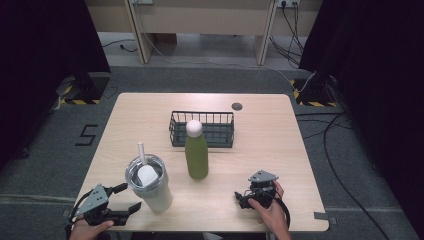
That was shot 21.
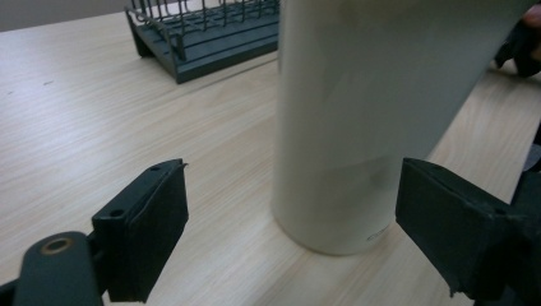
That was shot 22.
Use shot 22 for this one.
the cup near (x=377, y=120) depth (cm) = 10.3
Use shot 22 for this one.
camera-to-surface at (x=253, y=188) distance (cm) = 19.7
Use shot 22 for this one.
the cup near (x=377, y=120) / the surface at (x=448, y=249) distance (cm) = 4.9
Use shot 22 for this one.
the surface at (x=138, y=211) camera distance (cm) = 6.8
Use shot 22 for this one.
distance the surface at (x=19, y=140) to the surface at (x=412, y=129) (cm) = 27.9
